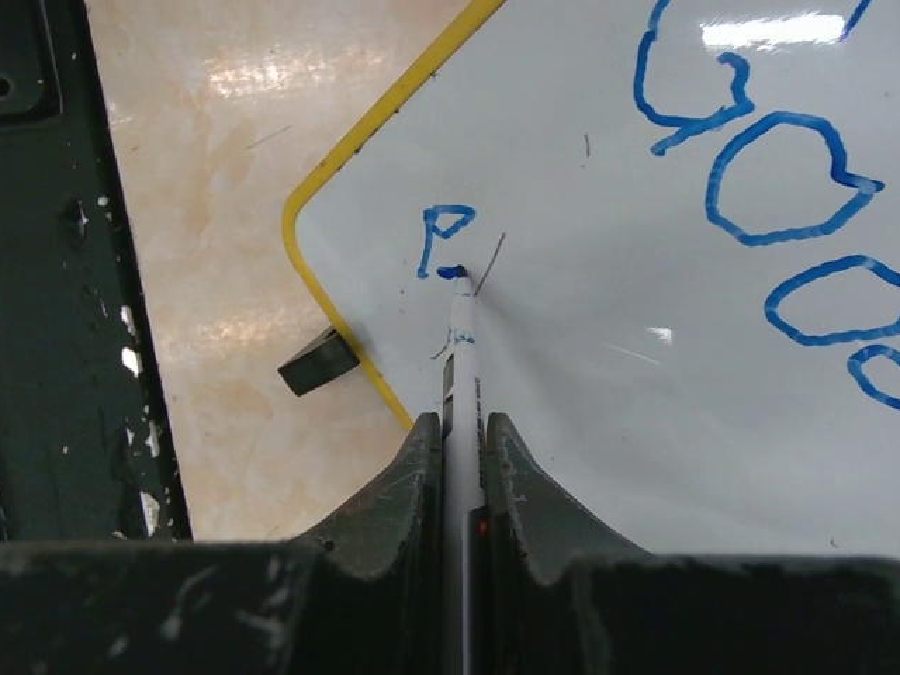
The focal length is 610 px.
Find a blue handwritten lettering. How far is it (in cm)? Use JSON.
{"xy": [857, 260], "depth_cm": 12.9}
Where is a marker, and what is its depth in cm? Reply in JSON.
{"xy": [459, 400], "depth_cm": 14.3}
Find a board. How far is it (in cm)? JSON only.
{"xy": [769, 179], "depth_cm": 13.1}
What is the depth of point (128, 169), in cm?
23.8
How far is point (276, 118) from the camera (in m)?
0.246
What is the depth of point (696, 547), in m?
0.185
